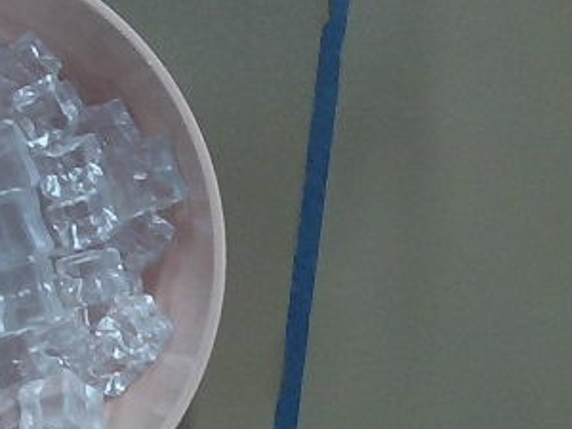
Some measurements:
The spot at pixel <180, 178> has a depth from the camera of 30.3 cm.
The camera sees the spot at pixel <92, 10> at a depth of 27.7 cm.
Taking depth into account, the spot at pixel <142, 231> and the spot at pixel <180, 178> are 2.8 cm apart.
The distance between the camera and the spot at pixel <245, 206> comes out to 37.5 cm.
From the viewpoint of this photo, the spot at pixel <142, 231> is 31.7 cm away.
The Euclidean distance from the spot at pixel <245, 206> to the spot at pixel <218, 199> measures 9.6 cm.
Between the spot at pixel <10, 319> and the spot at pixel <527, 2>, the lens is nearest to the spot at pixel <10, 319>.
Measured point to point, the spot at pixel <10, 319> and the spot at pixel <92, 10> are 11.3 cm apart.
